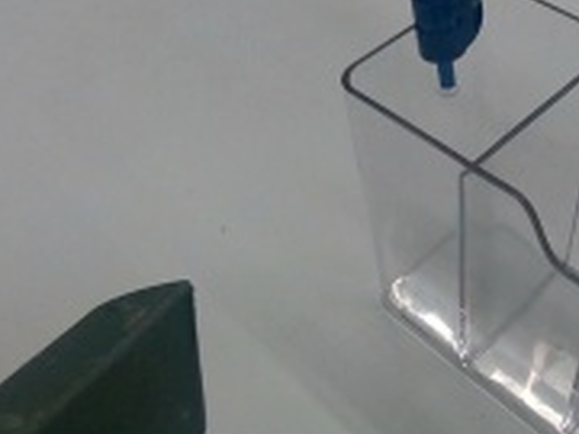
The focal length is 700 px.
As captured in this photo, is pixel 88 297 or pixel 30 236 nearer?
pixel 88 297

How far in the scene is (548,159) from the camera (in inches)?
7.24

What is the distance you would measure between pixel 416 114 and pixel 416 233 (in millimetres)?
35

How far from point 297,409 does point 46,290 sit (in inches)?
4.45

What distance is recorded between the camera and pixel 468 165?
0.499 ft

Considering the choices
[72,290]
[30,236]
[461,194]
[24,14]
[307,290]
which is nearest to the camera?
[461,194]

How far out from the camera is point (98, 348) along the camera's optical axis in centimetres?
7.7

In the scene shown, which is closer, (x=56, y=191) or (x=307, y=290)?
(x=307, y=290)

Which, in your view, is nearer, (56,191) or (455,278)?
(455,278)

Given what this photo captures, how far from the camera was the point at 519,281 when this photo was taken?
16.2cm

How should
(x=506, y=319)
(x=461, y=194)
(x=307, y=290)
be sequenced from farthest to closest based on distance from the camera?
(x=307, y=290), (x=506, y=319), (x=461, y=194)

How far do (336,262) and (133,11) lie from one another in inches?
8.16

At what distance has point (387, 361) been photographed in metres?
0.238

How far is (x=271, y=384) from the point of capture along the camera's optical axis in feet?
0.794

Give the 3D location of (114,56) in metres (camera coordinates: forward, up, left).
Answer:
(0.380, 0.079, 0.084)

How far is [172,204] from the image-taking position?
30.6cm

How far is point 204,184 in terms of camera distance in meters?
0.310

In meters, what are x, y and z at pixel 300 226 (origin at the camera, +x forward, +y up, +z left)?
(0.286, -0.004, -0.006)

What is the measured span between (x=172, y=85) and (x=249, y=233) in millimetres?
106

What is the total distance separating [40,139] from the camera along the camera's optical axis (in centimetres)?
34.7

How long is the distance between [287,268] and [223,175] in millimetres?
60

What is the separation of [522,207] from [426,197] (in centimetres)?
3.5

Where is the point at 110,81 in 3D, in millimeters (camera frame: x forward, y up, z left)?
(366, 64, 83)
